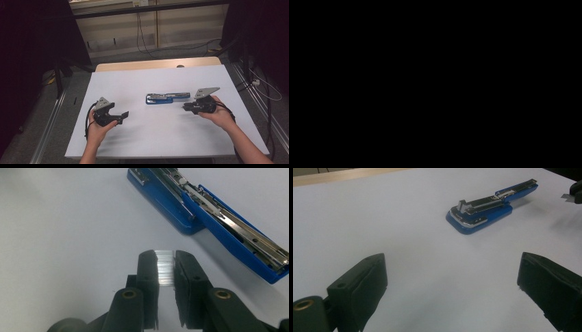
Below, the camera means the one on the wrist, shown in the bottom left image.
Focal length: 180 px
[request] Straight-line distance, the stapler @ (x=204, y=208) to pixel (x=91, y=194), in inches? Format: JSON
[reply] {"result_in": 5.7}
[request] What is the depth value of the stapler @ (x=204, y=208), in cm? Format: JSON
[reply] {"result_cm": 16.7}
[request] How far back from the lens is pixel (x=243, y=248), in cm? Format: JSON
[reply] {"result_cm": 14.1}
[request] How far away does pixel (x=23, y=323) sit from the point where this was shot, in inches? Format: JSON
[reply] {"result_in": 5.8}
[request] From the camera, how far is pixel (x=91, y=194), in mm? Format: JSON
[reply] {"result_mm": 233}
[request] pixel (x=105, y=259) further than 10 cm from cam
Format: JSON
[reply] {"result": true}
